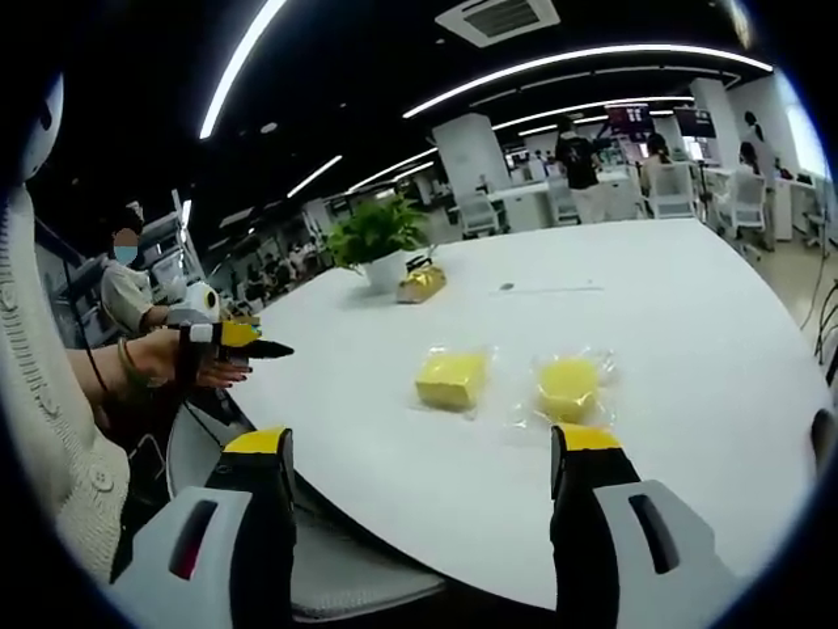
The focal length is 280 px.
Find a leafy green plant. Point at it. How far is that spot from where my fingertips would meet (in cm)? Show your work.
Where the fingertips would meet: at (444, 422), depth: about 12.8 cm
Leafy green plant: at (380, 229), depth: about 87.4 cm
Forward = object depth - fingertip depth = 87.4 - 12.8 = 74.6 cm
Right of the fingertips: about -14.5 cm
Down from the fingertips: about -31.6 cm
Straight-line distance = sqrt(forward^2 + right^2 + down^2) = sqrt(74.6^2 + (-14.5)^2 + (-31.6)^2) = 82.3 cm
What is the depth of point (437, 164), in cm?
503.5
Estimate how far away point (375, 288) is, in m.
1.09
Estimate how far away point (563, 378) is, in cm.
29.1
